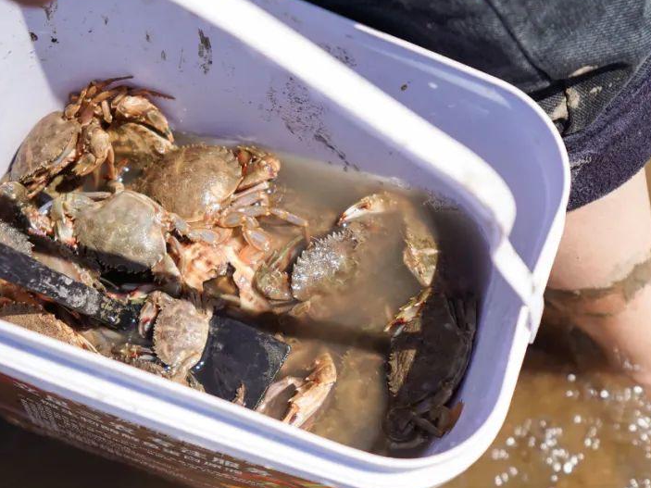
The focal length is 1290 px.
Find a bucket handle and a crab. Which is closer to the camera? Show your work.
Bucket handle: at (284, 56), depth ≈ 47.1 cm
Crab: at (352, 262), depth ≈ 67.0 cm
Comparison: 47.1 < 67.0
Closer to the camera: bucket handle
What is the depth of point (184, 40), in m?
0.660
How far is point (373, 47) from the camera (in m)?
0.577
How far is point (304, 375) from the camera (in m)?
0.657
